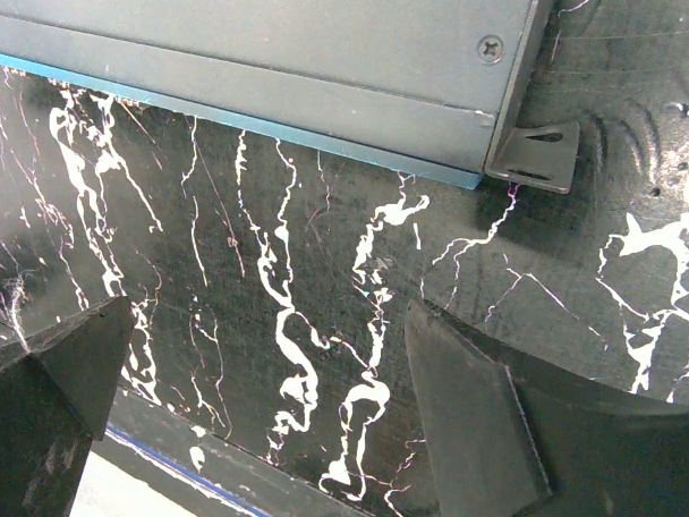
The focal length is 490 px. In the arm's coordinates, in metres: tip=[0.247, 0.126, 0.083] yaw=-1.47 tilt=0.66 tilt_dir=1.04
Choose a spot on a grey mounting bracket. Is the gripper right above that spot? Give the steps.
Grey mounting bracket: pixel (534, 160)
Where the gripper would land: (360, 220)
Error right in the picture ~ 0.061 m
Error up in the picture ~ 0.044 m
Picture right, in the arm's axes = (cos(yaw), sin(yaw)) = (cos(-1.47), sin(-1.47)) = (0.101, -0.995)
Picture up, in the arm's axes = (-sin(yaw), cos(yaw)) = (0.995, 0.101)
Move = error right * picture right + error up * picture up = 0.061 * (0.101, -0.995) + 0.044 * (0.995, 0.101) = (0.050, -0.056) m
Goal = tip + move = (0.247, 0.126) + (0.050, -0.056) = (0.297, 0.070) m
Distance to move = sqrt(0.050**2 + (-0.056)**2) = 0.075 m
Lined up (within 0.02 m)? 0.075 >= 0.02, so no
